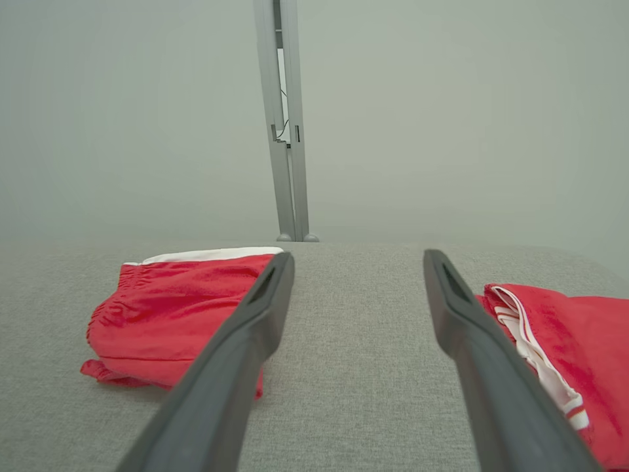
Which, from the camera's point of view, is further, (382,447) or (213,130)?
(213,130)

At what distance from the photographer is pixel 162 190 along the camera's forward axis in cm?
83.0

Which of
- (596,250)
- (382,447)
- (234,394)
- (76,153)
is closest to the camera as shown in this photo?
(234,394)

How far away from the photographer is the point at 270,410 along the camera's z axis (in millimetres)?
246

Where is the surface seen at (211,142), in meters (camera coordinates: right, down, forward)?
(-0.232, -0.213, 0.756)

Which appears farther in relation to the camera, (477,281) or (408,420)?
(477,281)

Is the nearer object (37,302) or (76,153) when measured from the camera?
(37,302)

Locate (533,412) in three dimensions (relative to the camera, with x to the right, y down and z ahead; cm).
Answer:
(3.9, 3.2, 5.3)

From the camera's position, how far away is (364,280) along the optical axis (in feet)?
1.28

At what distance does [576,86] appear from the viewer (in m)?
0.58

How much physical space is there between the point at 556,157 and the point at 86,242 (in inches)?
35.91

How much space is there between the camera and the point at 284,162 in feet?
2.46

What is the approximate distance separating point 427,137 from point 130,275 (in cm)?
60.0

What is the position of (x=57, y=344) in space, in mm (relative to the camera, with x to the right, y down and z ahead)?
(-243, 103, 321)

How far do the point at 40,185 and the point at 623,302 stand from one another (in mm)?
1199

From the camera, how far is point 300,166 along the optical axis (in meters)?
0.75

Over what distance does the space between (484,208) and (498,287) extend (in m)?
0.48

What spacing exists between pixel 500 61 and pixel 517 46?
3.8cm

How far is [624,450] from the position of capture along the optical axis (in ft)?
0.57

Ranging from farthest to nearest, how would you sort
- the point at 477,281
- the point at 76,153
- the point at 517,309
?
1. the point at 76,153
2. the point at 477,281
3. the point at 517,309

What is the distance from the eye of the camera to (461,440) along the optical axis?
214 millimetres

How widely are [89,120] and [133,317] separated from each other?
0.71m

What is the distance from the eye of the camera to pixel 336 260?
441 mm
